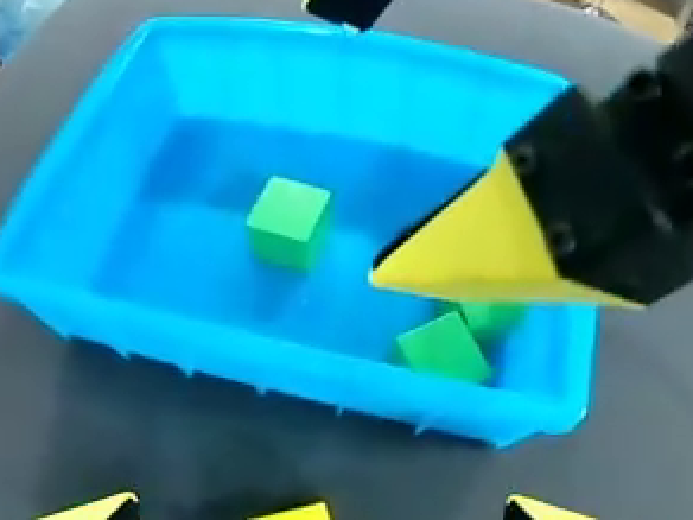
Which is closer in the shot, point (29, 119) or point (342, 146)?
point (342, 146)

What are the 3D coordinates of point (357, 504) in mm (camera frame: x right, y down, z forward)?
(5, 101, 189)

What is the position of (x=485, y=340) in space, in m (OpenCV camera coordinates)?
(0.059, 0.033, 0.203)

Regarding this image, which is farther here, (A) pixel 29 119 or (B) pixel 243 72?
(A) pixel 29 119

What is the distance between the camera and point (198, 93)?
27.3cm

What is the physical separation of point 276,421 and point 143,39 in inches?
7.99

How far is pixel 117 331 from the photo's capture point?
7.07 inches

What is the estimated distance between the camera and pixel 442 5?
1.237 ft

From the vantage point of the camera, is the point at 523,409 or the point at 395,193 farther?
the point at 395,193

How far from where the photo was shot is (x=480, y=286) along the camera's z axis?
6.9 centimetres

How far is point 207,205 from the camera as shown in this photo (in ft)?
0.837

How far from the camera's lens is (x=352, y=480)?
0.195m

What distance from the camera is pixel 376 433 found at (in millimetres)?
205

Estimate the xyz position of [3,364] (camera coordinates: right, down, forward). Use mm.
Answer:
(-179, 50, 212)

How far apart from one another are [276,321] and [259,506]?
0.271ft

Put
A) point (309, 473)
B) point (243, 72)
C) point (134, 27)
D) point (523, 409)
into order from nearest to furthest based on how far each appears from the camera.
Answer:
point (523, 409) → point (309, 473) → point (243, 72) → point (134, 27)

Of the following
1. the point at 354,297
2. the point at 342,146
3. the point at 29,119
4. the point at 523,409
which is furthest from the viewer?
the point at 29,119

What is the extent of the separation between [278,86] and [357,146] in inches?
2.16

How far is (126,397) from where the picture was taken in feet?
0.682

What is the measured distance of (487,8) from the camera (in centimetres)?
38.1

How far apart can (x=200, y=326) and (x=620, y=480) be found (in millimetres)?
201

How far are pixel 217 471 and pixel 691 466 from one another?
0.238 m

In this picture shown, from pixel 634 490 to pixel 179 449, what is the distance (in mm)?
216
